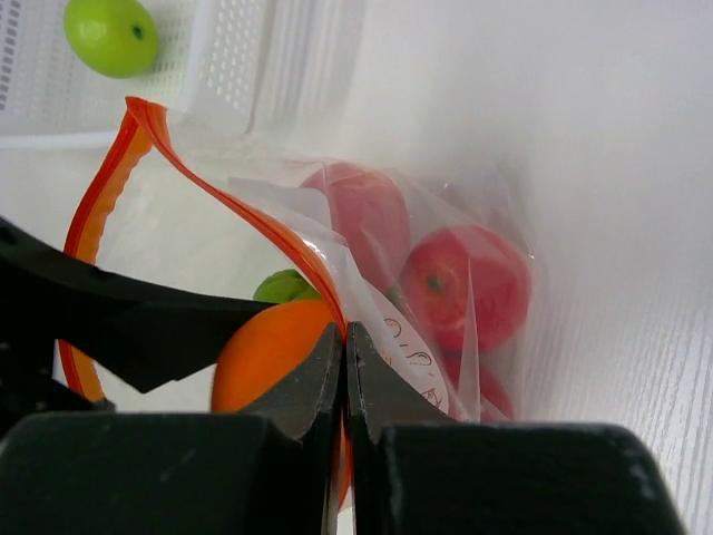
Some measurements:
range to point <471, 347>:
26.8 cm
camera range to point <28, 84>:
49.5 cm
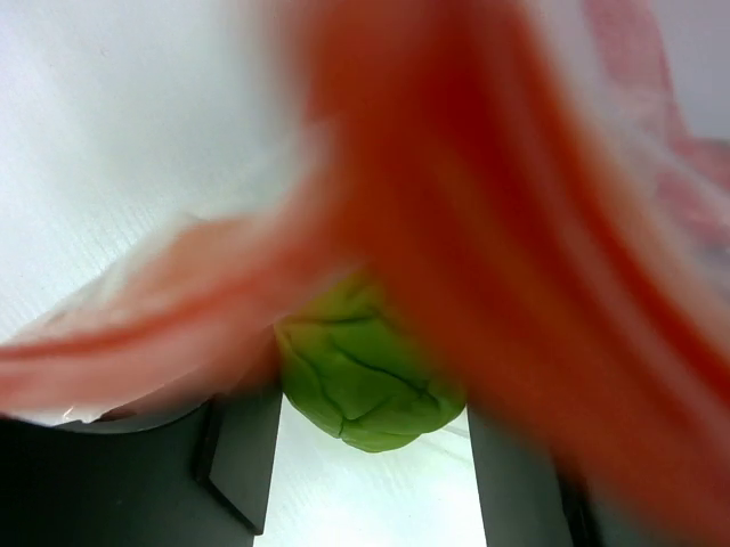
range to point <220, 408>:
8.8 cm
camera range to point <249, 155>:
17.3 cm
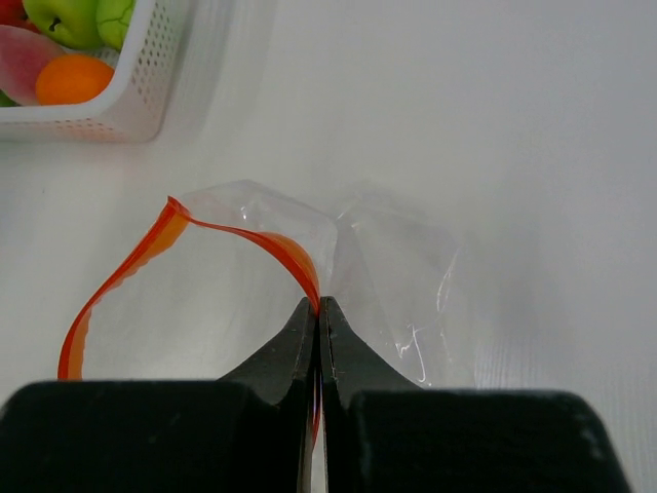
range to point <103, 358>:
35.8 cm
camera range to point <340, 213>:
35.8 cm
